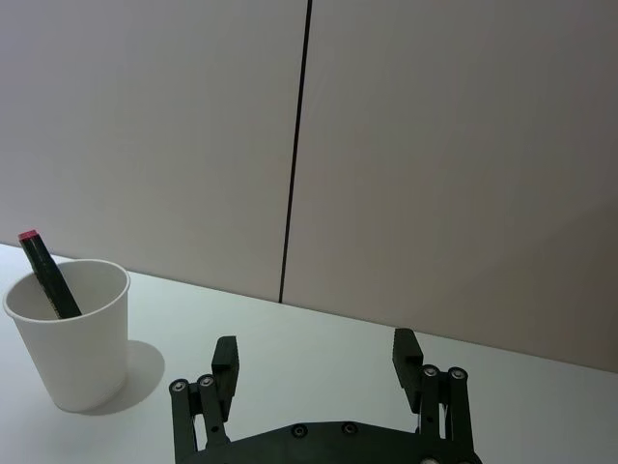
Query: Out of the point at (232,28) and the point at (491,288), which one is the farther away?
A) the point at (491,288) B) the point at (232,28)
Result: A
Query: is the point at (532,174) nearer to camera compared to the point at (295,217)
A) Yes B) No
Result: A
Query: Give me the depth of the point at (386,31).
A) 13.8 inches B) 6.6 inches
Result: A
Query: Identify whichever of the point at (542,138) and the point at (171,174) lies farther from the camera.
A) the point at (171,174) B) the point at (542,138)
Result: A
Query: How far apart, point to point, are the point at (542,138) and the point at (171,174)?
A) 75.9 inches B) 45.0 inches C) 26.7 inches D) 15.8 inches
Result: D
Query: How far is the point at (295,217) from the point at (386,31)?
A) 4.5 inches B) 8.5 inches C) 16.1 inches
Result: B
Query: Based on this photo, what's the distance between the point at (491,288) and the point at (232,28)?
A) 8.3 inches B) 4.4 inches C) 15.8 inches
Result: C
